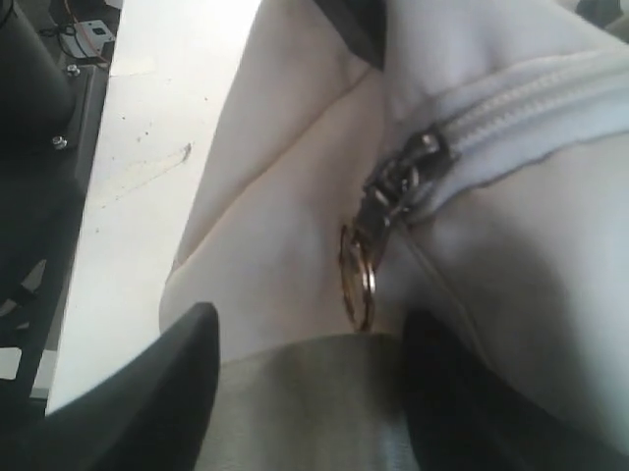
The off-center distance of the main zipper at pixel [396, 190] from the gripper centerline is 1.6 cm to the right.
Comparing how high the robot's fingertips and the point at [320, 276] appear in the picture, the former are lower.
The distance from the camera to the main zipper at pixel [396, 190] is 9.4 cm.
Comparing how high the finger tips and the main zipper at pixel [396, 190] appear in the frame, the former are lower.
